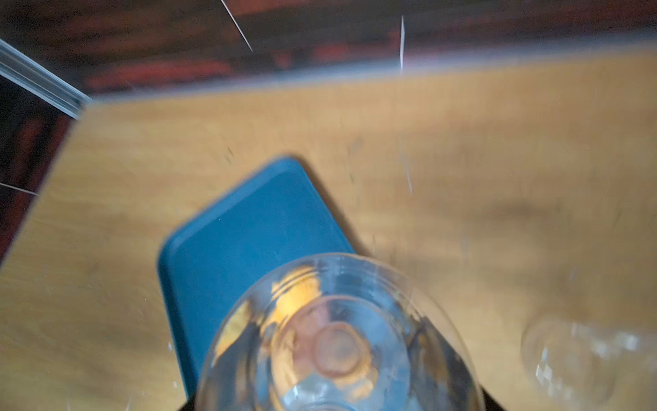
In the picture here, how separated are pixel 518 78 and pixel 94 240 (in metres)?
0.636

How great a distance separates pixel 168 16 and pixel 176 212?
0.890ft

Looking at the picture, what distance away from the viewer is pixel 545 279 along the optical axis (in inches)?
8.46

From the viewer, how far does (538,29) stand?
0.997 feet

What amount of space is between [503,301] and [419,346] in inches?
8.15

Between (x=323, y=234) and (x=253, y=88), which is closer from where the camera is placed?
(x=323, y=234)

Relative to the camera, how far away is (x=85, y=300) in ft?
1.041

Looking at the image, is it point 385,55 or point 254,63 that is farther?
point 254,63

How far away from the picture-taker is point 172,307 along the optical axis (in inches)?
10.86

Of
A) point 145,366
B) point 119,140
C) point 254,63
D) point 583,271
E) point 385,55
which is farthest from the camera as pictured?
point 119,140

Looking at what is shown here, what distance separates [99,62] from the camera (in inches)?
16.96

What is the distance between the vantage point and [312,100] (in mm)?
352

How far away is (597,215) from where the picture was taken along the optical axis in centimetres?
22.3

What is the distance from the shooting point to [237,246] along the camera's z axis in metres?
0.292

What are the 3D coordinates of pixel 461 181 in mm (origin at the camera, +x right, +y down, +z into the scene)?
(147, -24, 262)

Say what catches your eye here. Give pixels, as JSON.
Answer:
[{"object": "jar", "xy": [337, 342]}]

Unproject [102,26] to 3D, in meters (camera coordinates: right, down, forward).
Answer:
(-0.370, -0.264, 0.368)

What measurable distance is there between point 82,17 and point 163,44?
119 millimetres
